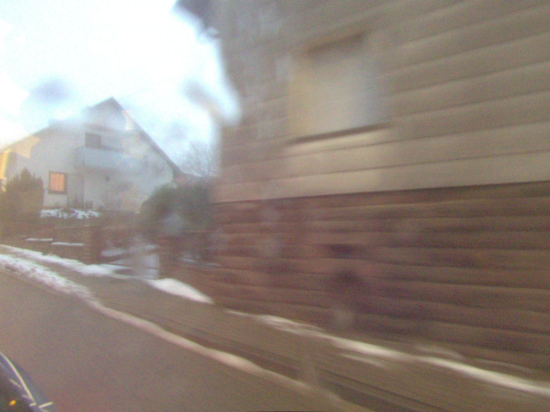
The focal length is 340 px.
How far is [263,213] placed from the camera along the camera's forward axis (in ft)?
15.8

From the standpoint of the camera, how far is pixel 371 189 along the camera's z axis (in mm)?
3948

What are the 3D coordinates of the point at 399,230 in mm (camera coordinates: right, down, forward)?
(1389, 263, 3765)

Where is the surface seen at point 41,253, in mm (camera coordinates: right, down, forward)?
(-7825, 1562, 11887)

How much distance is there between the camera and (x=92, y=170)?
22733mm

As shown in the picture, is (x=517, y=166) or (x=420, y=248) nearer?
(x=517, y=166)

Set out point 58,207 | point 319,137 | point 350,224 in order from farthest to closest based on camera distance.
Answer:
point 58,207, point 319,137, point 350,224

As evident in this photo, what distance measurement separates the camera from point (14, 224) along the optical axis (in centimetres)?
1585

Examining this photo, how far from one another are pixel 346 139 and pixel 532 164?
190 cm

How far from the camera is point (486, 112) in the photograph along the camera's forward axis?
131 inches

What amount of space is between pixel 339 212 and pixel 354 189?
330 millimetres

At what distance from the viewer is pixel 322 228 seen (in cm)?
431

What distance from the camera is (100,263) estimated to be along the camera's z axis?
30.8 ft

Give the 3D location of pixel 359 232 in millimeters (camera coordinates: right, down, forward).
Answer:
(1003, 306, 4028)

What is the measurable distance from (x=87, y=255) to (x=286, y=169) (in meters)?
7.50

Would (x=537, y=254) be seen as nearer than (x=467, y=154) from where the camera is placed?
Yes

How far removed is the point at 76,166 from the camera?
22053mm

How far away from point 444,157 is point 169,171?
25.9 meters

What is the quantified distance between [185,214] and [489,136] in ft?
35.5

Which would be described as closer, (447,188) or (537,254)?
(537,254)

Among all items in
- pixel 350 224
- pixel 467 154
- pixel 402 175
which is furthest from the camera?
pixel 350 224

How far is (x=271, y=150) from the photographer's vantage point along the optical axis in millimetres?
4743

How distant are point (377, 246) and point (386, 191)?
2.04 feet
